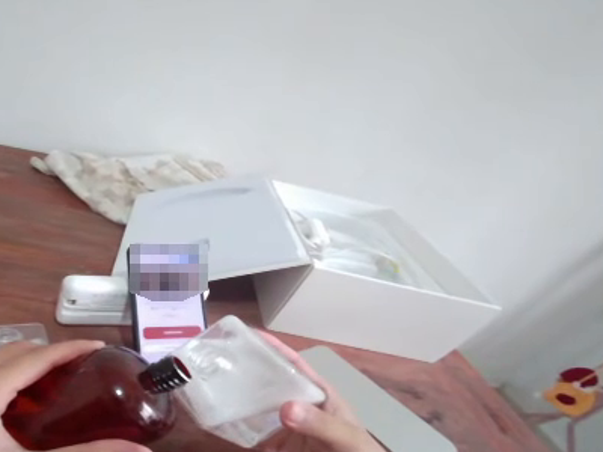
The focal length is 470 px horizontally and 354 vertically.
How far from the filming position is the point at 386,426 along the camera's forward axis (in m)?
0.429

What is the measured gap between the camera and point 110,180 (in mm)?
711

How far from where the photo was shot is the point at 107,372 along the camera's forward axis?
0.710 ft

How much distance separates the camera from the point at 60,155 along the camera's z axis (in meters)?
0.739

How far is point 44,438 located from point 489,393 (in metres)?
0.515

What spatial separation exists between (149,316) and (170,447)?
145 millimetres

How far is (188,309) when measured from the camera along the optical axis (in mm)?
428

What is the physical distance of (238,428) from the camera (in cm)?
27.1

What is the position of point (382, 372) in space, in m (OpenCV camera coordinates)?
(0.087, 0.218, 0.553)

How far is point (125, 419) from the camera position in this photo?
0.211 m

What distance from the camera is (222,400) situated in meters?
0.243

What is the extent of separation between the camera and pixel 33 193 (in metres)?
0.643

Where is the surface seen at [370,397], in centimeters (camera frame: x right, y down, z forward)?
(6.3, 21.5, 46.0)

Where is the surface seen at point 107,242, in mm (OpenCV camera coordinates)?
(-253, 26, 587)
